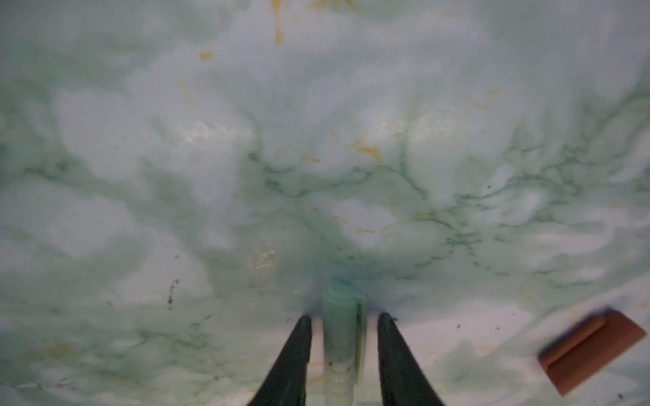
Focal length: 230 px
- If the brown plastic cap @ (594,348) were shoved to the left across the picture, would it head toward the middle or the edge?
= the middle
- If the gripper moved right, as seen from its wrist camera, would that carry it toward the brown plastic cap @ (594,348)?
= yes
